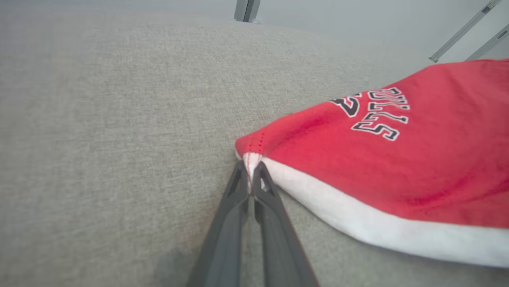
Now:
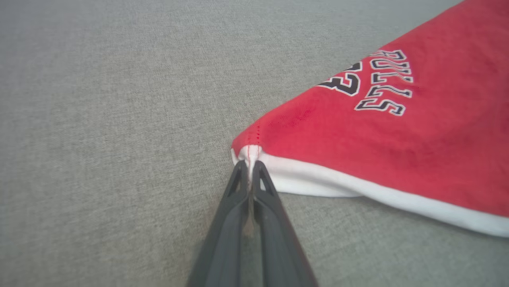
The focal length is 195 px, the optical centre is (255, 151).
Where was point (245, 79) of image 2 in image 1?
[173, 148]
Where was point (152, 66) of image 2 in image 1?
[45, 125]
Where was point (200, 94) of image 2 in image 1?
[100, 172]
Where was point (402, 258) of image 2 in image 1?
out of view
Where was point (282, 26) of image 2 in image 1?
[241, 71]
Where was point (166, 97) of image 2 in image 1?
[49, 176]
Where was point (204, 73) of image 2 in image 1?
[118, 137]
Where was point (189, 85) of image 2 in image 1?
[89, 158]
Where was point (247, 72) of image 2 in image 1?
[178, 137]
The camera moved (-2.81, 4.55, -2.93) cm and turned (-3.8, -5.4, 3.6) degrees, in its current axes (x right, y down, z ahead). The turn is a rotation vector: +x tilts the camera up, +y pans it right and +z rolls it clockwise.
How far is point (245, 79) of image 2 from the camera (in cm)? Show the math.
In image 1: (173, 148)
Lens distortion: small
Corrected for the turn = (173, 148) rotated by (3.8, 5.4, -3.6) degrees = (193, 140)
Disparity in y = 140 − 79 = 61 px
Pixels from centre = 140 − 151 = -11 px
Depth = (focal length × move down − pixels from centre × move ahead) ÷ disparity = (195 × 4.55 − (-11) × (-2.93)) ÷ 61 = (887.25 − 32.23) ÷ 61 = 855.02 ÷ 61 = 14.0 cm
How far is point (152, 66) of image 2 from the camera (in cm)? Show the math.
In image 1: (45, 125)
Lens distortion: too large to triangulate
Depth by eye ≈ 13.3 cm
